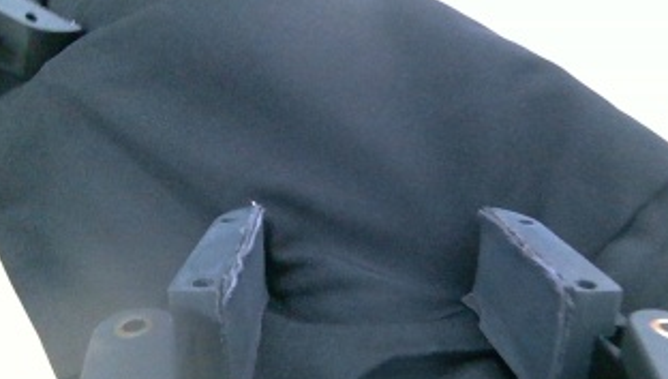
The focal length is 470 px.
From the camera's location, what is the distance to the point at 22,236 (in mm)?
121

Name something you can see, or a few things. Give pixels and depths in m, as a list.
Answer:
- cloth (360, 120): 0.119 m

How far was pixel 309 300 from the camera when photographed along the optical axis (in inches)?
4.15

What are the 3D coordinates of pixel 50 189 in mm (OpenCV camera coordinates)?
(-79, 0, 129)

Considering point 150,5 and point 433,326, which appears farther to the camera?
point 150,5

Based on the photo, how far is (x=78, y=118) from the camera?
13.5cm

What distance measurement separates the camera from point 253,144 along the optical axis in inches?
4.86

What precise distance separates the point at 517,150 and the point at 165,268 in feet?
0.29

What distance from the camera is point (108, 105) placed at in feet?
0.44

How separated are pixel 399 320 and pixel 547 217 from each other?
0.04 metres

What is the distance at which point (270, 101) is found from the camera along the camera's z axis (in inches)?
5.06

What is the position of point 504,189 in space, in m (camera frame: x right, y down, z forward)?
(0.040, 0.000, 0.111)

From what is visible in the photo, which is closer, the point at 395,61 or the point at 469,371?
the point at 469,371

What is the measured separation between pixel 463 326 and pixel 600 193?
1.84 inches

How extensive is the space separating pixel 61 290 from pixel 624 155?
0.14 m

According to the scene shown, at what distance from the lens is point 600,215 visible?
0.11 meters

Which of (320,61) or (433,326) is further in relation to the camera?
(320,61)

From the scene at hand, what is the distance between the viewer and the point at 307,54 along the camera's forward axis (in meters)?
0.14
